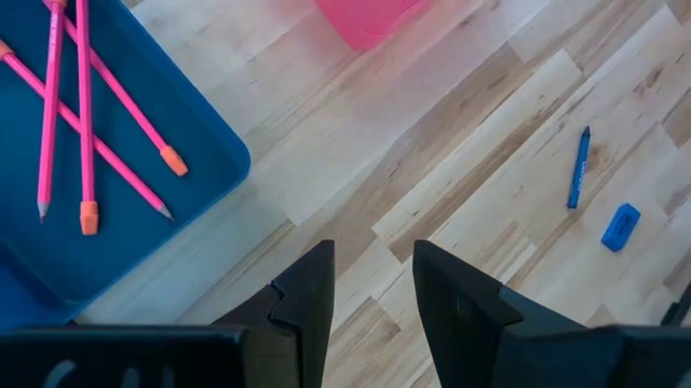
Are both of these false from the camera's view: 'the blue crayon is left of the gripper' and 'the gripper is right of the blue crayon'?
yes

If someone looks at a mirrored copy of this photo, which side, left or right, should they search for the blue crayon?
left

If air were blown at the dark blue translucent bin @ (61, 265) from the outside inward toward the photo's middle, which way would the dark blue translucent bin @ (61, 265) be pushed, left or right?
right

